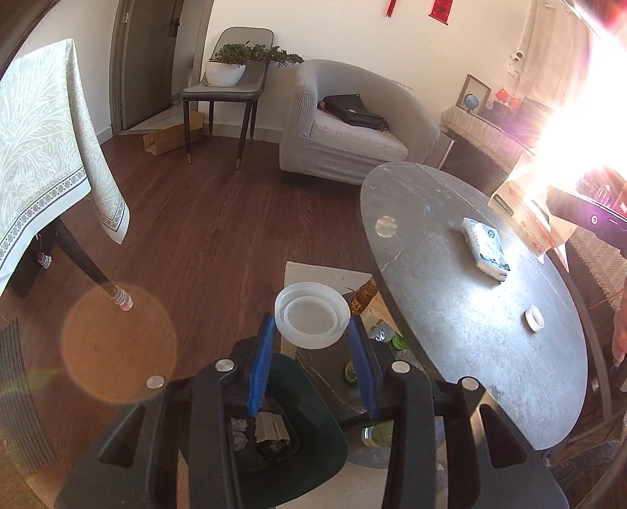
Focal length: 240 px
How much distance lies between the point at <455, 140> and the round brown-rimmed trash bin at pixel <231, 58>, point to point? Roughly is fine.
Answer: This image doesn't seem to have a round brown-rimmed trash bin in it.
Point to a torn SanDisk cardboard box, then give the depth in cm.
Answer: I don't see a torn SanDisk cardboard box.
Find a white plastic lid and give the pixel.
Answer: <312, 315>
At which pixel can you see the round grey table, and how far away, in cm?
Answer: <470, 333>, 15 centimetres
